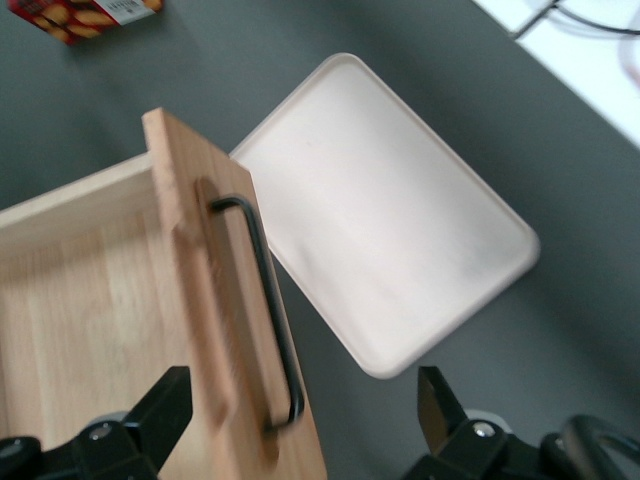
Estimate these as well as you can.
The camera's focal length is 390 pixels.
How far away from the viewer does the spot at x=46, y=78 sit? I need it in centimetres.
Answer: Close to 69.0 centimetres.
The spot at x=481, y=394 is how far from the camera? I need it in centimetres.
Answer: The spot at x=481, y=394 sits about 46.4 centimetres away.
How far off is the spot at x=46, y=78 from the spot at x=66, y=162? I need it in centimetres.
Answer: My estimate is 17.1 centimetres.
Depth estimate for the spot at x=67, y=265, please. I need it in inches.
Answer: About 14.1 inches from the camera.
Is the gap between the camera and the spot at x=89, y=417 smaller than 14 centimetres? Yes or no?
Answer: No.
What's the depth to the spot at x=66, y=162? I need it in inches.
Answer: 25.9 inches.
